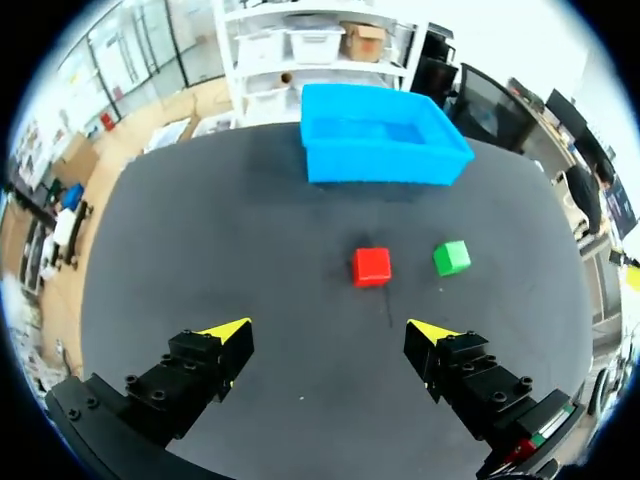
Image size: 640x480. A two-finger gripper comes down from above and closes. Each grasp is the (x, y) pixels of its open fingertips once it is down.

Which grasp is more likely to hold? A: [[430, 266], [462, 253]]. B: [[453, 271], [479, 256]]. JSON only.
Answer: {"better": "A", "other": "finger_hits_object"}

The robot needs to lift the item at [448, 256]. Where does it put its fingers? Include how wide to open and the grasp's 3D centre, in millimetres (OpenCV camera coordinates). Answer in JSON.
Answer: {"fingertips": [[423, 246], [471, 272]], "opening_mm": 76, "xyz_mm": [143, 18, 224]}

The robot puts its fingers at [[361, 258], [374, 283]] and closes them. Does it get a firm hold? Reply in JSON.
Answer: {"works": false, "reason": "too_narrow"}

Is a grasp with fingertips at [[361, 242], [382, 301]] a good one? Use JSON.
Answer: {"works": true}

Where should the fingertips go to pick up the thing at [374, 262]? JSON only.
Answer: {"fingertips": [[342, 271], [392, 270]]}

